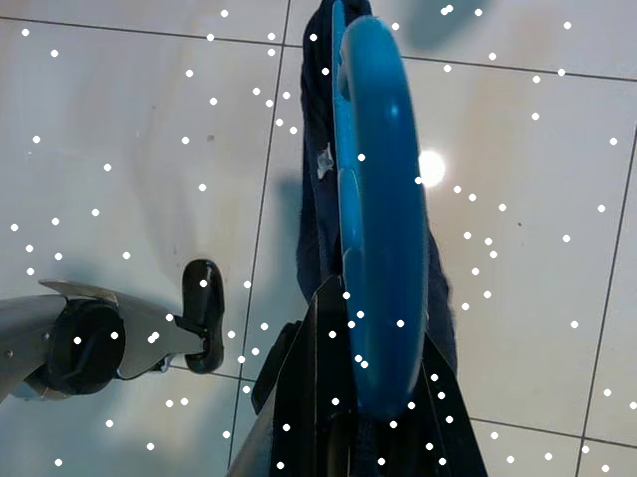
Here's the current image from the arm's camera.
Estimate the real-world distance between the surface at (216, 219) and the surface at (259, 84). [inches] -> ~9.3 inches
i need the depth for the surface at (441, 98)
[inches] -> ~25.3 inches
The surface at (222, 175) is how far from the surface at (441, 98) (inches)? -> ~15.0 inches
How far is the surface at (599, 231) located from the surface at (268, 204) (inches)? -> ~21.1 inches
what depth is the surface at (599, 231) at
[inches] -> ~25.0 inches
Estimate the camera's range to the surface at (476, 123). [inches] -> ~25.2 inches
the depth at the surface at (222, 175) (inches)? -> ~26.4 inches
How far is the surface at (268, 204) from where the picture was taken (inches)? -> ~26.3 inches
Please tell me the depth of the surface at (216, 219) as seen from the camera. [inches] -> ~26.8 inches
